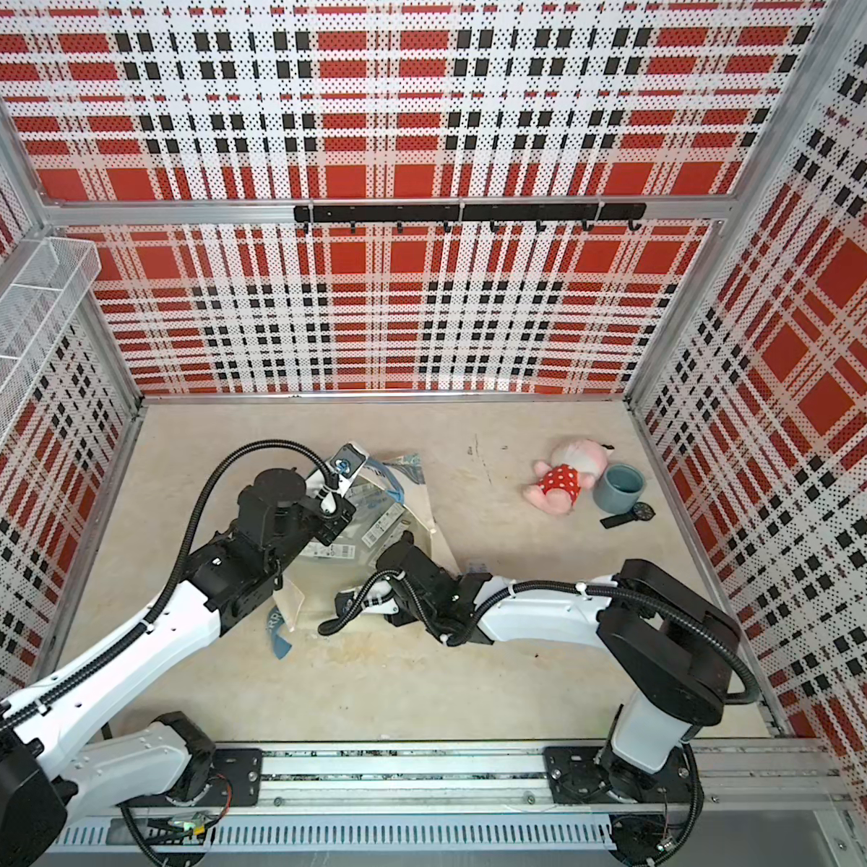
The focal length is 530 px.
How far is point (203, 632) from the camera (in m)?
0.517
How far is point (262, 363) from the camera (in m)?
1.231
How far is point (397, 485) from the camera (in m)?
0.787
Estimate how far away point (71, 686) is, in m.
0.432
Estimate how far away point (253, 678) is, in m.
0.846
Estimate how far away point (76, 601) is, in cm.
94.0
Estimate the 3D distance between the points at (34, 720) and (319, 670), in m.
0.496
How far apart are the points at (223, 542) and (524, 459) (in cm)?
73.2
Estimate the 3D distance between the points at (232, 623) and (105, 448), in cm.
77.9
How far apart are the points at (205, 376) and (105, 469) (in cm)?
30.2
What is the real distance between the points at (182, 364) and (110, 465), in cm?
27.8
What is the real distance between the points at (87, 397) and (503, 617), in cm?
93.1
